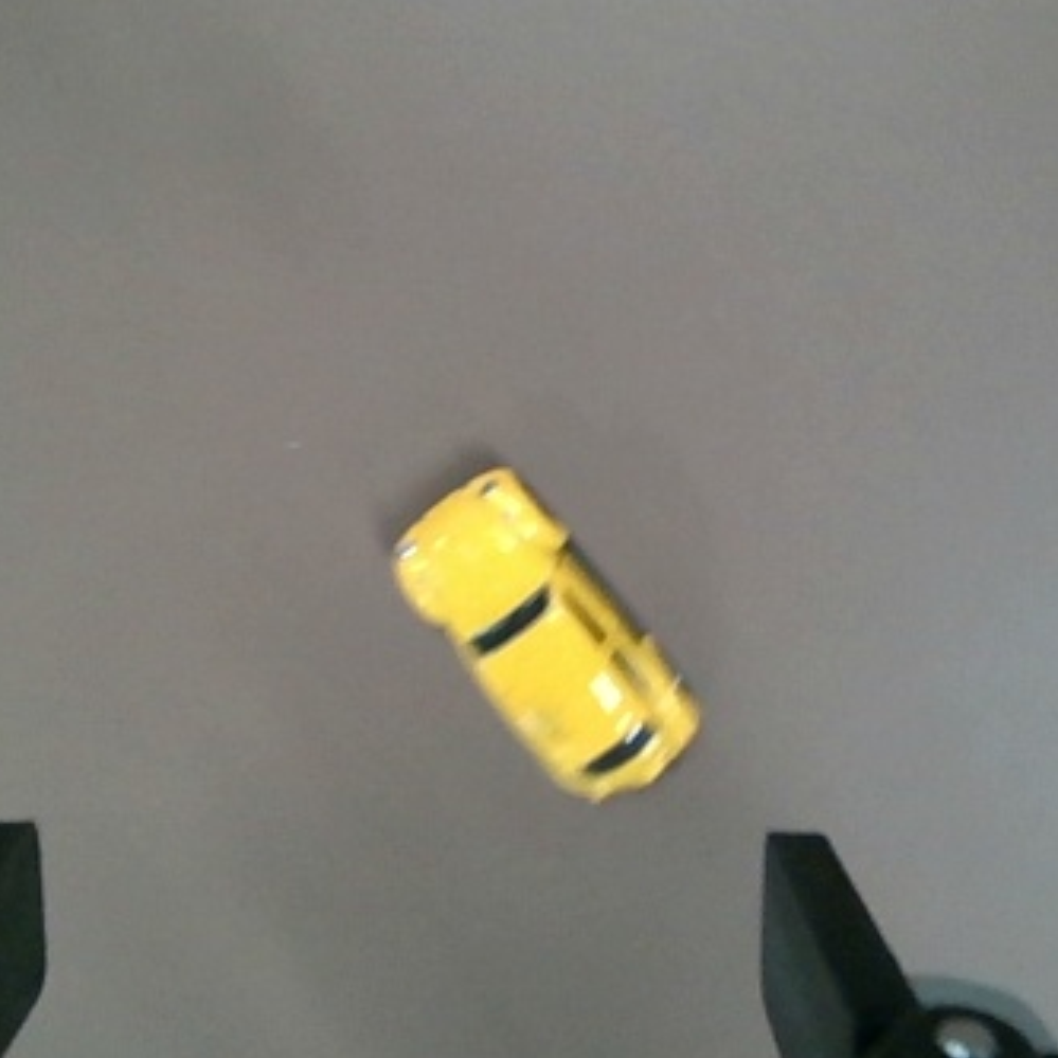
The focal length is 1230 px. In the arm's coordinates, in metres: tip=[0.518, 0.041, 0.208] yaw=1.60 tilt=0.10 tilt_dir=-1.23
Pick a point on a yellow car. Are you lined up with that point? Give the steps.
Yellow car: pixel (490, 570)
Where the gripper would land: (511, 518)
Gap right in the image ≈ -0.005 m
Gap up in the image ≈ -0.014 m
Image right, in the arm's axes = (cos(yaw), sin(yaw)) = (cos(1.60), sin(1.60)) = (-0.029, 1.000)
Image up, in the arm's axes = (-sin(yaw), cos(yaw)) = (-1.000, -0.029)
Move = gap right · image right + gap up · image up = -0.005 · (-0.029, 1.000) + (-0.014) · (-1.000, -0.029) = (0.014, -0.005) m
Goal = tip + move = (0.518, 0.041) + (0.014, -0.005) = (0.532, 0.036) m
Distance to move = √(0.014² + (-0.005)²) = 0.015 m
Lined up (within 0.02 m)? 0.015 < 0.02, so yes
